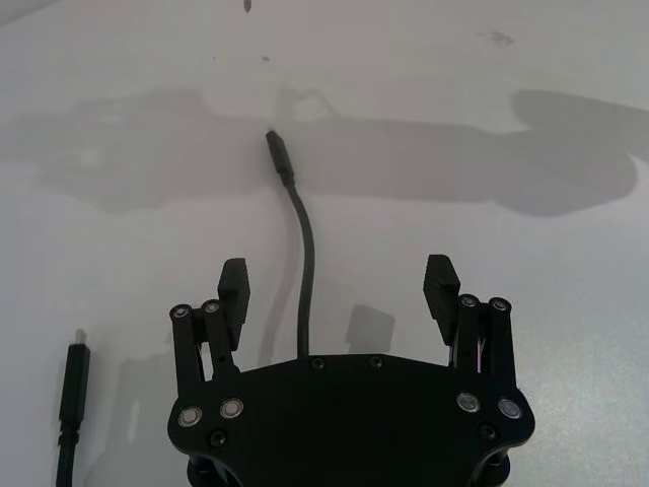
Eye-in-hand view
### What's the depth to point (590, 130)?
Options: 14 cm | 30 cm | 7 cm
30 cm

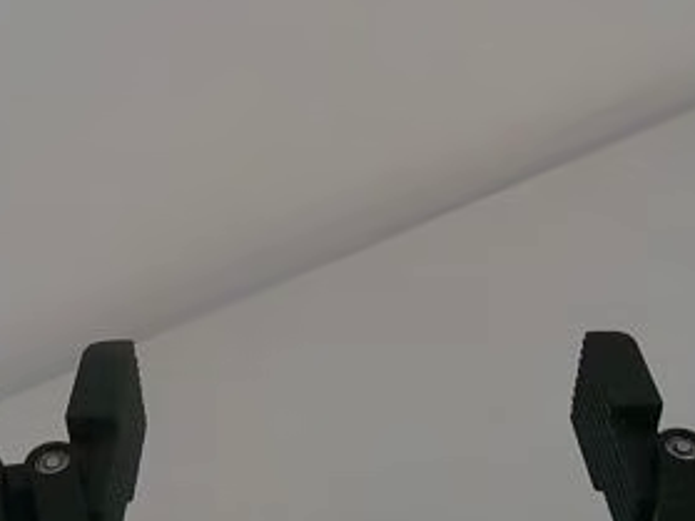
### What's the depth to point (472, 13)?
Options: 29 cm | 49 cm | 135 cm | 81 cm
49 cm

